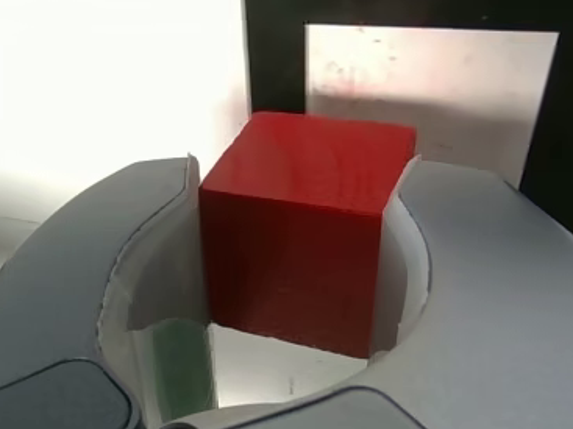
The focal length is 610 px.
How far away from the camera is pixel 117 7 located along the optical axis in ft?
0.589

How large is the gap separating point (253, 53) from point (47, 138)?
90 millimetres

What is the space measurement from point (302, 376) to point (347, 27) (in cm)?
15.5

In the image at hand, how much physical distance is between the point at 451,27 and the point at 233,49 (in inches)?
2.35

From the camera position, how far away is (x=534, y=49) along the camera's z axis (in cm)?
16.1

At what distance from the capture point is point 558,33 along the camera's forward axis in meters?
0.157

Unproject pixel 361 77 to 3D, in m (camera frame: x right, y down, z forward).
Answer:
(0.020, -0.038, 0.176)

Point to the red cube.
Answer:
(305,228)

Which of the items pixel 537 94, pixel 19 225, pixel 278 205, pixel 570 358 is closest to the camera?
pixel 570 358

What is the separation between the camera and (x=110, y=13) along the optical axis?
0.595 ft

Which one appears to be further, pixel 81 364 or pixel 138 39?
pixel 138 39

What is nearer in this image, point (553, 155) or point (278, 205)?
point (278, 205)

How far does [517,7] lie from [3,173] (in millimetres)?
191

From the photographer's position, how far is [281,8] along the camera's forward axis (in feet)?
0.553

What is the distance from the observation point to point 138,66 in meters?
0.190

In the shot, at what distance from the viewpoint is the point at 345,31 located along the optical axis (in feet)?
0.554

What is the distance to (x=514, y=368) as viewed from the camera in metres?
0.069

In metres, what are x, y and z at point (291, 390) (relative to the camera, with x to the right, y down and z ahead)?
(0.002, 0.079, 0.274)
